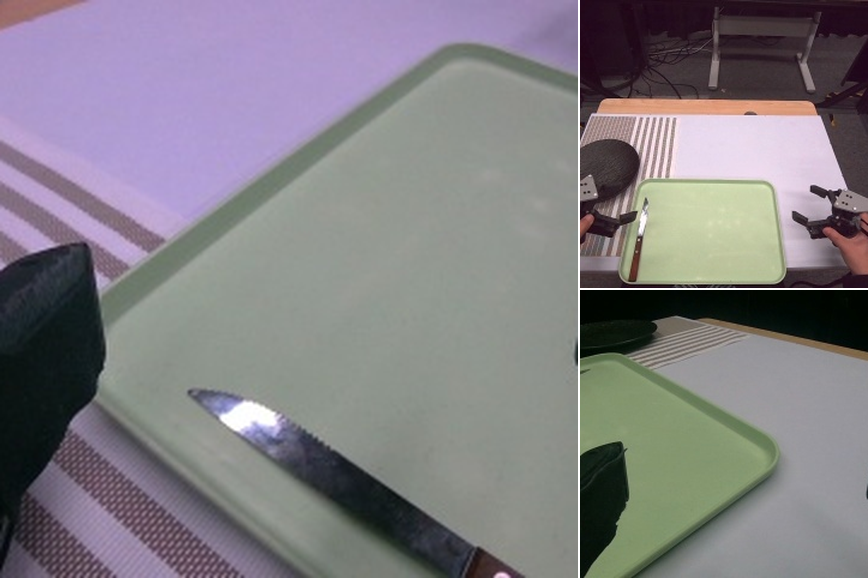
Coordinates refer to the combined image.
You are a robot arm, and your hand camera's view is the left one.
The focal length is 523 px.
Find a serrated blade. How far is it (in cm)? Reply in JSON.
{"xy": [324, 471], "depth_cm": 17.1}
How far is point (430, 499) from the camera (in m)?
0.169
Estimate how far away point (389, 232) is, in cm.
25.5
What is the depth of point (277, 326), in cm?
21.1
